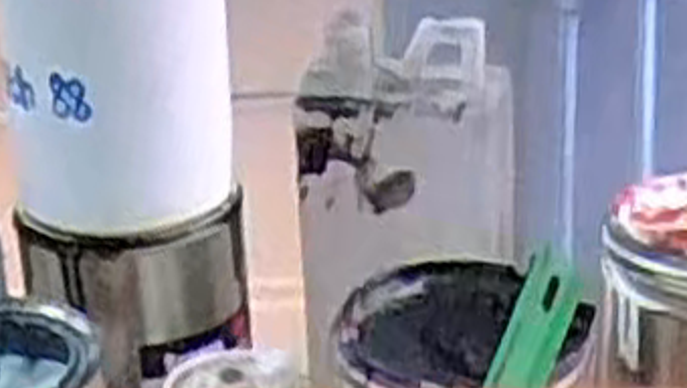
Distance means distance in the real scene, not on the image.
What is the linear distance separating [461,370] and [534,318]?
0.532ft

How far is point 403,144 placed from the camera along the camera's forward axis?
676mm

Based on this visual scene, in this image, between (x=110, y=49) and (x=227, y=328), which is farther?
(x=227, y=328)

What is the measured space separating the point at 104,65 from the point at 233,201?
0.331 ft

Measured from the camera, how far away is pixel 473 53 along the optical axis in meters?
0.695

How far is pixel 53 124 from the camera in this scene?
2.095ft

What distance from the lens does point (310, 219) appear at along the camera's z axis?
711mm

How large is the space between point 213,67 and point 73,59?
6.5cm

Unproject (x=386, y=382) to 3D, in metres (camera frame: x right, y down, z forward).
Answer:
(0.017, 0.073, 0.583)

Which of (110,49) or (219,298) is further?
(219,298)

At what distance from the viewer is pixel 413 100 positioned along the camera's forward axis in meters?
0.674

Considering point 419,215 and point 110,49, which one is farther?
point 419,215

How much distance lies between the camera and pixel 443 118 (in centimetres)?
66.3

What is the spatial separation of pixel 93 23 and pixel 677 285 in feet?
0.882

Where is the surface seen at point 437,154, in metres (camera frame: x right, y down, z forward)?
(0.042, -0.018, 0.677)

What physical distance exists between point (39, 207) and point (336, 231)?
141 mm

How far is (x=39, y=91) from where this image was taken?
0.633 metres

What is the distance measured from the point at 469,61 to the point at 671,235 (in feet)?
0.392

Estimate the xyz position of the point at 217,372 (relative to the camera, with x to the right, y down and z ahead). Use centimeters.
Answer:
(-5.6, 7.9, 65.8)

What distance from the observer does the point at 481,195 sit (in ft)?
2.275

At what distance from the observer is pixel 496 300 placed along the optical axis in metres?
0.626
